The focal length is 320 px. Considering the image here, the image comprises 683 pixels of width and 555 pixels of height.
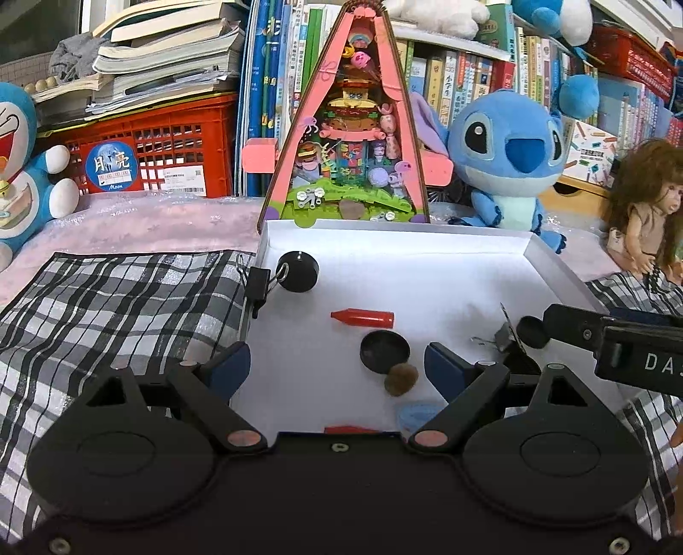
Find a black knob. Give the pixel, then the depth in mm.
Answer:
[298,271], 245 mm

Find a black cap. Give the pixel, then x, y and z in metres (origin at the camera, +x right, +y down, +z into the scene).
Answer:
[384,351], at (0.030, 0.055, 0.205)

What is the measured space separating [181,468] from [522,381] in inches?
3.60

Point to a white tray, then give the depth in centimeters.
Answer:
(427, 256), 30.9 centimeters

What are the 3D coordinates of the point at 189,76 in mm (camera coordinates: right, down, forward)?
(-171, -219, 286)

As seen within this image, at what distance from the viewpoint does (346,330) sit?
0.225m

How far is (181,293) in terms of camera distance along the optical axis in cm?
24.0

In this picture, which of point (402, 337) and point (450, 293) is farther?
point (450, 293)

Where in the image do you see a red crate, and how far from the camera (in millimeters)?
(154, 145), 346 millimeters

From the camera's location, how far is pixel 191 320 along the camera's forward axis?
0.208 meters

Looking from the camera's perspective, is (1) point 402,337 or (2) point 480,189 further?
(2) point 480,189

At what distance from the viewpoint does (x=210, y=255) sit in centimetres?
28.7

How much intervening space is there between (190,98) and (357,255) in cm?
26.3

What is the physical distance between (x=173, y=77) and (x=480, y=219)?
0.402m

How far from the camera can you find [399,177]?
0.998 ft

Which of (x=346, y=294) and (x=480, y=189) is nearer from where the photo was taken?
(x=346, y=294)

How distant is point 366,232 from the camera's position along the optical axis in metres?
0.302

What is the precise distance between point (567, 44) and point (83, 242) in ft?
2.543

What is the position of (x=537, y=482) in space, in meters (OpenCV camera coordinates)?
(0.036, 0.038, 0.039)

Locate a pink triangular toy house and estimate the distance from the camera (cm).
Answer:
(346, 128), 28.7 cm

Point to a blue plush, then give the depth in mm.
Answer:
[508,158], 282 mm

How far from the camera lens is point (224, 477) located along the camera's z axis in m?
0.046

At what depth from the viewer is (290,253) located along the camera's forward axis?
9.69 inches
